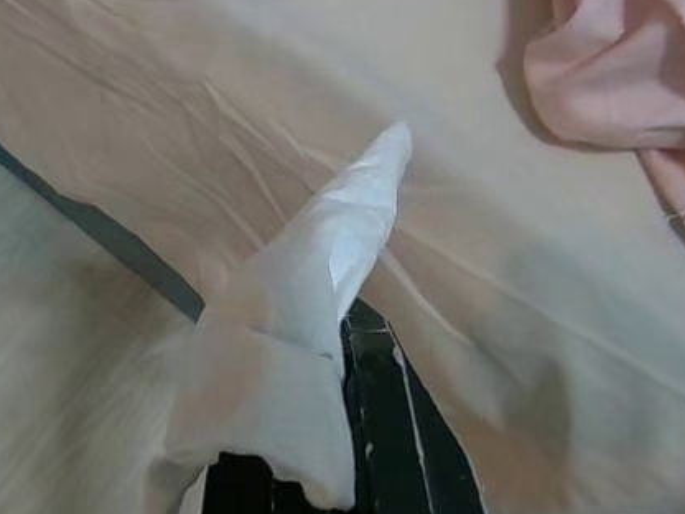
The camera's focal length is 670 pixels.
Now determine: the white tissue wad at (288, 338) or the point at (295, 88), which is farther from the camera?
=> the point at (295, 88)
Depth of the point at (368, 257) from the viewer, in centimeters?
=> 9.9 centimeters
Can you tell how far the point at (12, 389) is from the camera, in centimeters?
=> 64.5 centimeters
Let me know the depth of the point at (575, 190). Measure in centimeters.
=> 28.0 centimeters
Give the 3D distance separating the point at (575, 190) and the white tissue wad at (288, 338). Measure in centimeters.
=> 23.0 centimeters
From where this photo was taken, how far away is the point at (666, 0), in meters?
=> 0.242 meters
